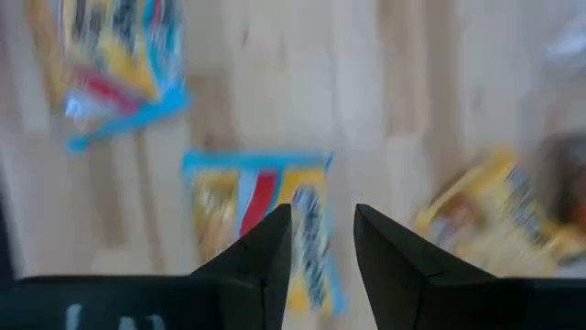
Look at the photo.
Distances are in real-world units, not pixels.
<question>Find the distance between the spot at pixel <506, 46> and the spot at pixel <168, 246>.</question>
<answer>roughly 37 centimeters</answer>
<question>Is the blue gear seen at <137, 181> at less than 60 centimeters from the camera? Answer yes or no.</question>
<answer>I can't tell, because I don't see any blue gear.</answer>
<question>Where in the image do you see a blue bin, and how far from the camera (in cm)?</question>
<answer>I don't see any blue bin in this image.</answer>
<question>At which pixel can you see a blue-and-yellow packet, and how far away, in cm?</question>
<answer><260, 194>, 25 centimeters</answer>
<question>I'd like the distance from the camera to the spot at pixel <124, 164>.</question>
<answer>roughly 23 centimeters</answer>
